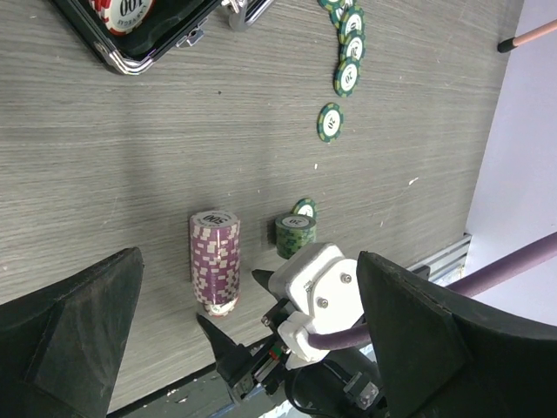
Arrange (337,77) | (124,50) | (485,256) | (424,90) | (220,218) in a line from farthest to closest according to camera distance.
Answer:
1. (485,256)
2. (424,90)
3. (337,77)
4. (220,218)
5. (124,50)

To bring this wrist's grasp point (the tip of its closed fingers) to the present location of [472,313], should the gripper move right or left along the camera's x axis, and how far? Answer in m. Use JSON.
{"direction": "right", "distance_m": 0.054}

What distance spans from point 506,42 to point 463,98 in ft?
0.46

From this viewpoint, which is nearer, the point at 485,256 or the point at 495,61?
the point at 495,61

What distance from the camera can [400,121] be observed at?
0.50m

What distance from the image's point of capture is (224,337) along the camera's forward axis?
288 mm

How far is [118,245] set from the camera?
0.27m

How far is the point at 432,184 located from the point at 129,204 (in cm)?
51.2

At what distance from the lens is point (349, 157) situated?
0.44m

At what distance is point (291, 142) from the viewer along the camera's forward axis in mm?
364

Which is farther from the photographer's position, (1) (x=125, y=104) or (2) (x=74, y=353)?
(1) (x=125, y=104)

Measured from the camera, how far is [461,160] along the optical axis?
27.07 inches

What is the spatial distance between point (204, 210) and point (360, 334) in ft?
0.60

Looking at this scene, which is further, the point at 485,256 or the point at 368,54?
the point at 485,256

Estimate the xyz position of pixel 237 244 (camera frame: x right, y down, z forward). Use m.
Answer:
(-0.033, 0.028, 0.296)

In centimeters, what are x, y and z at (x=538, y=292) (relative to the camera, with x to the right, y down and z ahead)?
(51.5, 16.5, 77.4)

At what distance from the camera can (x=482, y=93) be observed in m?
0.67

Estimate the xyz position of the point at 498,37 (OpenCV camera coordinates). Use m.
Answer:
(0.367, -0.287, 0.648)

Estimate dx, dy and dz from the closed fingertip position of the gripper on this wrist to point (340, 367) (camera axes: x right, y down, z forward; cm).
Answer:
(5.4, 8.7, 10.5)

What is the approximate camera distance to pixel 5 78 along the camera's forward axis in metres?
0.19

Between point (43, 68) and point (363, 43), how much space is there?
30.2 centimetres

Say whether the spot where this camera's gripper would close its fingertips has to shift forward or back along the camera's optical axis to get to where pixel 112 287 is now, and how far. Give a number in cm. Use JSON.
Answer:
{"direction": "back", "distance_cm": 3.5}

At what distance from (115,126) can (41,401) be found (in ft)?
0.65

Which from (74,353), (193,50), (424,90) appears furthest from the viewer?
(424,90)

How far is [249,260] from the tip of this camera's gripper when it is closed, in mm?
222

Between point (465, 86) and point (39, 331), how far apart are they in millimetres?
674

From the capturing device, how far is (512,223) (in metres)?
0.78
